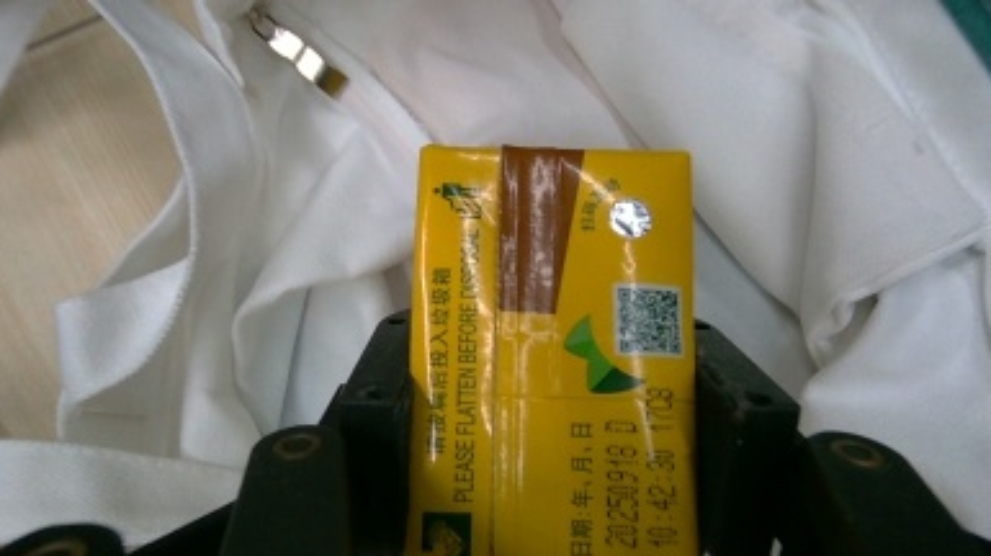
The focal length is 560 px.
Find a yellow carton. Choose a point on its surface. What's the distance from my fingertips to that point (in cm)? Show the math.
Where the fingertips would meet: pixel (530, 341), depth ≈ 11.2 cm
Yellow carton: pixel (552, 518), depth ≈ 6.9 cm
Forward = object depth − fingertip depth = 6.9 − 11.2 = -4.3 cm
Right of the fingertips ≈ -0.1 cm
Down from the fingertips ≈ 1.9 cm
Straight-line distance = √(forward² + right² + down²) = √((-4.3)² + (-0.1)² + 1.9²) = 4.7 cm
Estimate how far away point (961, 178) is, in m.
0.15
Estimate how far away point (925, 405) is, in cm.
15.7
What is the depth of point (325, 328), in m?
0.18
